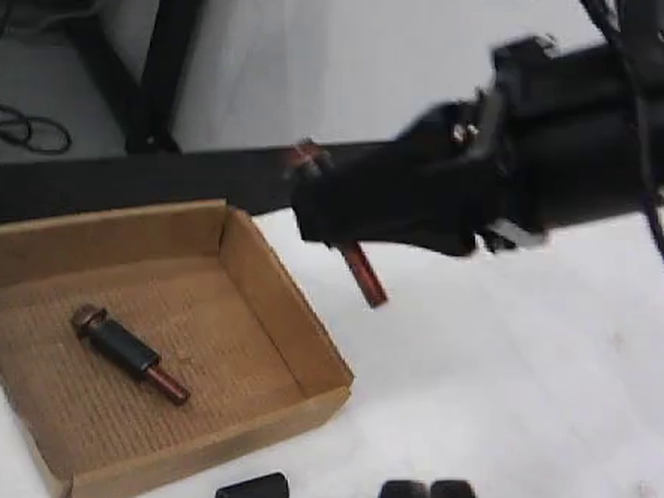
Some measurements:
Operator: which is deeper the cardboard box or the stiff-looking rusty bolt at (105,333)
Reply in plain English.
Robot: I'd go with the cardboard box.
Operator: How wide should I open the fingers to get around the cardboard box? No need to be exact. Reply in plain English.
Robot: Around 16 cm across.
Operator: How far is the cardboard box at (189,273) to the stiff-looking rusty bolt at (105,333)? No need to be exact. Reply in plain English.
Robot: Around 8 cm, point to point.
